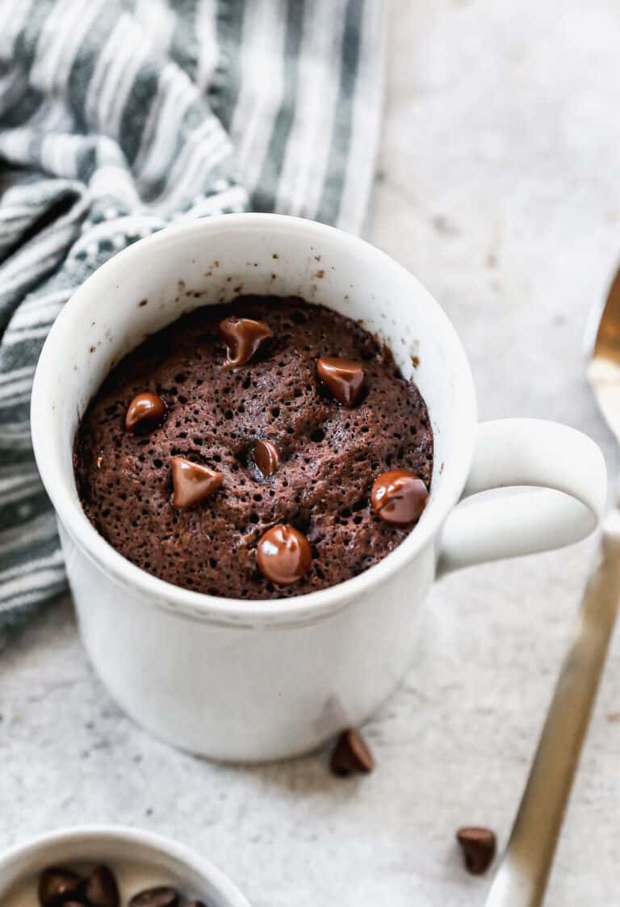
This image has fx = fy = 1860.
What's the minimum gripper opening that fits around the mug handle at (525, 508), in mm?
28

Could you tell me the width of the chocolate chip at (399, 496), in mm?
11

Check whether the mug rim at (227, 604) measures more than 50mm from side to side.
Yes.

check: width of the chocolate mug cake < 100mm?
Yes.

